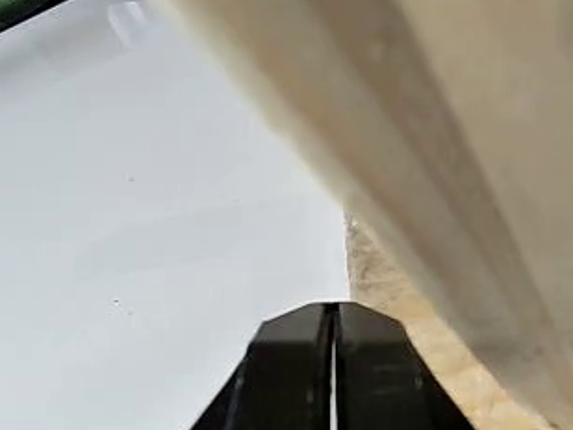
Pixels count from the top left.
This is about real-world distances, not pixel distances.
the point at (38, 360)–the point at (25, 325) distance = 2.3 cm
depth difference (the point at (58, 197) farther than the point at (34, 397)) = 9.0 cm
camera distance the point at (38, 360) minus the point at (553, 397) = 10.0 cm
which farther the point at (358, 286) vs the point at (25, 325) = The point at (25, 325)
lens-to-point at (41, 358) distance = 19.1 cm
point-to-point distance the point at (34, 397)–the point at (553, 397) = 15.6 cm
Euclidean the point at (41, 358)–the point at (58, 197) = 9.9 cm
